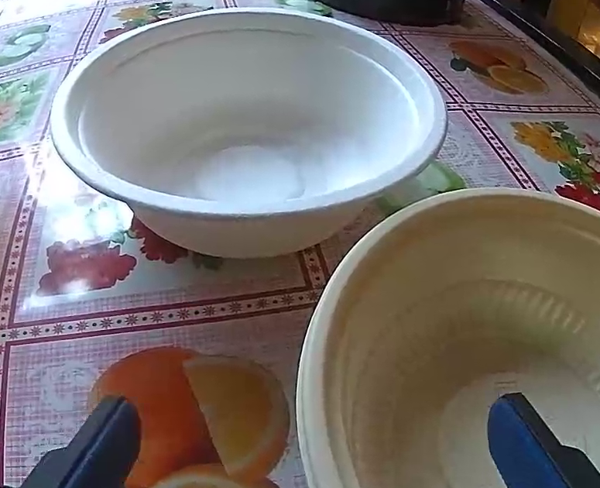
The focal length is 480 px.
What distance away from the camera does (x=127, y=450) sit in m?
0.095

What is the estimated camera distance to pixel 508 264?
0.154 meters

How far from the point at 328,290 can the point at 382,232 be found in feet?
0.081

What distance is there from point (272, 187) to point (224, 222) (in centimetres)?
7.8

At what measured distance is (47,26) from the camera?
0.359m

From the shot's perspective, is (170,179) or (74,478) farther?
(170,179)

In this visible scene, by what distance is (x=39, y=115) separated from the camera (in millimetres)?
253

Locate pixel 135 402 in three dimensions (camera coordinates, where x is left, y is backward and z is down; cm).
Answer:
(5.3, -14.0, 5.0)

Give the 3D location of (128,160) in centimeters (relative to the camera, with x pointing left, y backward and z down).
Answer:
(7.3, -19.3, -3.6)

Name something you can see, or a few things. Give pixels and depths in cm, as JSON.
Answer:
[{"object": "flowered counter", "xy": [42, 301], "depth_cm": 16.3}, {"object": "cream ribbed bowl", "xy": [475, 455], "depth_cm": 13.2}, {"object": "large white bowl", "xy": [252, 146], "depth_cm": 22.6}]

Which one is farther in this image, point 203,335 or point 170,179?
point 170,179

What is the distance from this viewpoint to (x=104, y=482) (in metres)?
0.082

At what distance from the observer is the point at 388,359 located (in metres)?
0.141

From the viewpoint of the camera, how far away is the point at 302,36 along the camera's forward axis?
22.0 centimetres

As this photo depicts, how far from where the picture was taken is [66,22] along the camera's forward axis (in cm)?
36.4

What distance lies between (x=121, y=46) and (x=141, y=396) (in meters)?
0.150

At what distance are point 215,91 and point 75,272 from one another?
11.0 cm

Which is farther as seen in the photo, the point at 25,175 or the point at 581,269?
the point at 25,175
